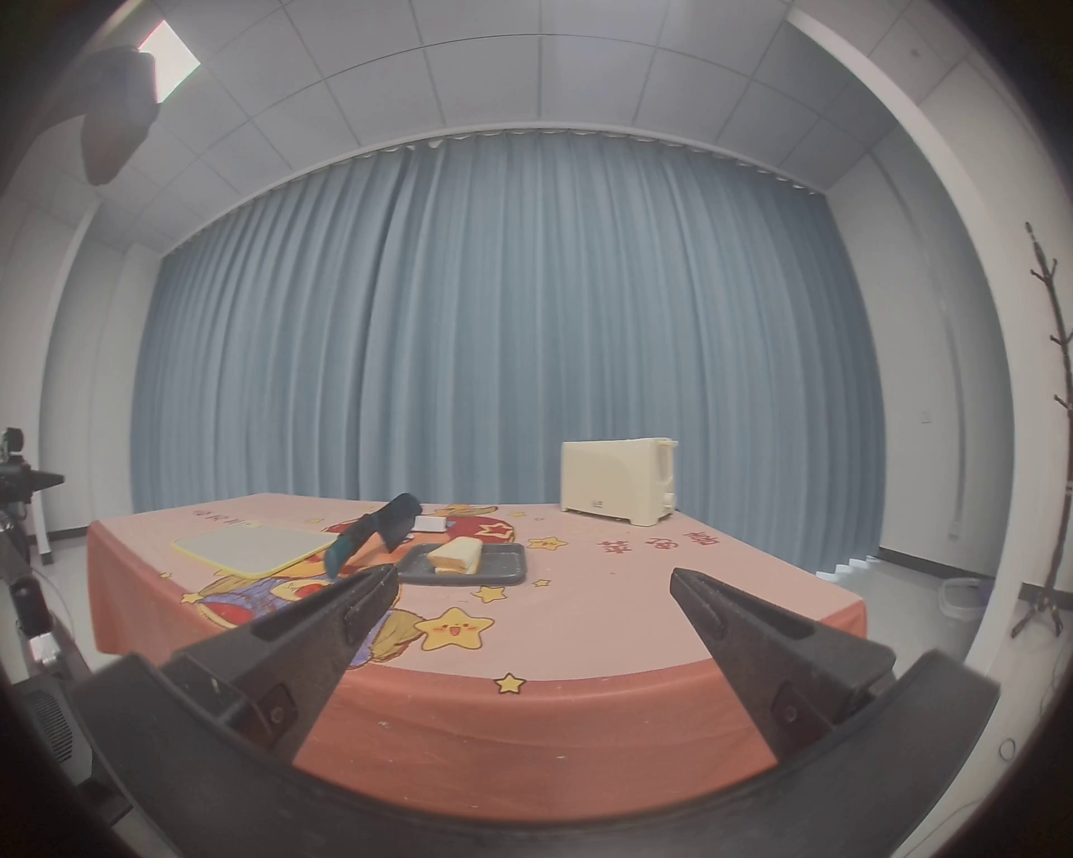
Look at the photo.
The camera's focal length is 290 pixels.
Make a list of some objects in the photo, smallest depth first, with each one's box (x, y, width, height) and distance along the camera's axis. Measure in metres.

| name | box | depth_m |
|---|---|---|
| bread slice | [427, 537, 56, 37] | 0.315 |
| dark gray tray | [396, 543, 131, 44] | 0.350 |
| cream toaster | [560, 438, 117, 88] | 0.520 |
| blue curtain | [132, 132, 753, 438] | 1.272 |

